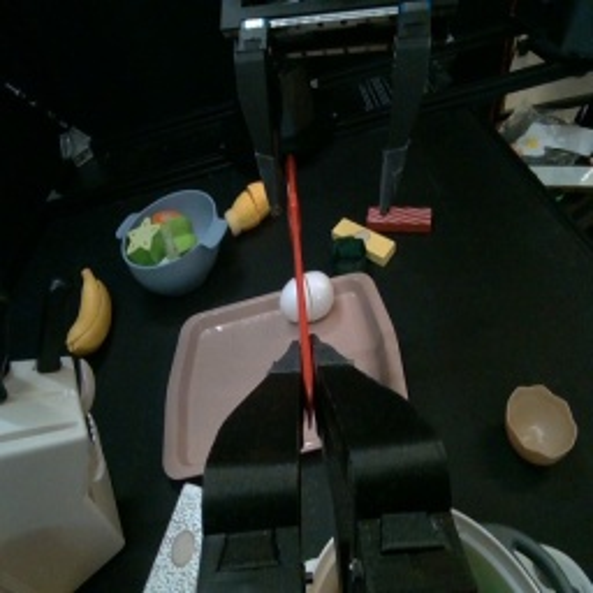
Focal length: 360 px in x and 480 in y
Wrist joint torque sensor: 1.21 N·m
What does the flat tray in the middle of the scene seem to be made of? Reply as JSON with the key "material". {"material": "plastic"}
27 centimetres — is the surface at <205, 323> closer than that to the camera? Nope
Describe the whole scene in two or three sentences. A black gripper holds a long, thin red object above a dark surface, with a second gripper-like device at the top of the view. Around them are a tray with a white egg-shaped object, a bowl of toy food, a banana and some small blocks. A small bowl with a wavy rim sits on the right, and a white knife-block-like object stands on the left.
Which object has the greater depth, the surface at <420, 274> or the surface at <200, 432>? surface at <420, 274>
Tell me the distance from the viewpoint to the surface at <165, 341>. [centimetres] 42.9
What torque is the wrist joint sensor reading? The wrist joint torque sensor reads 1.21 N·m.
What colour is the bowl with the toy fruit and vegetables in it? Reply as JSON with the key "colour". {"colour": "blue-grey"}
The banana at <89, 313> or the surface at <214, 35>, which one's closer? banana at <89, 313>
